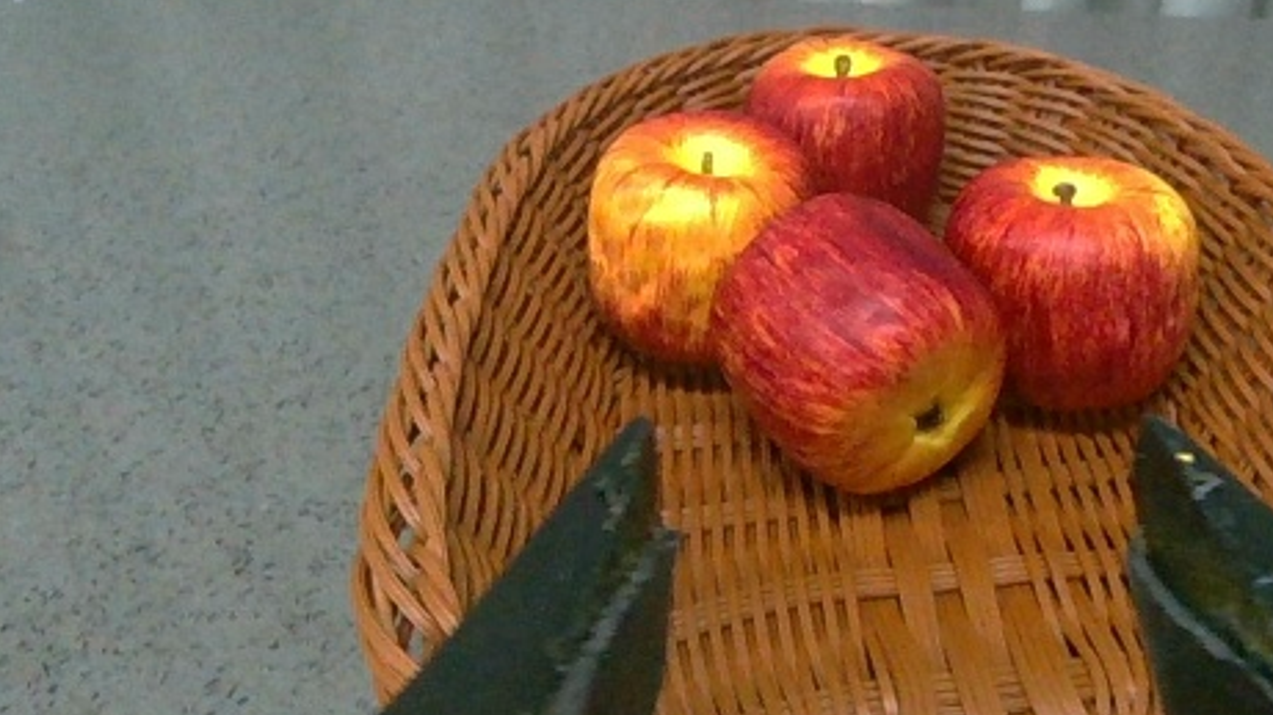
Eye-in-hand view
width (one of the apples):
7.3 cm
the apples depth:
25.5 cm
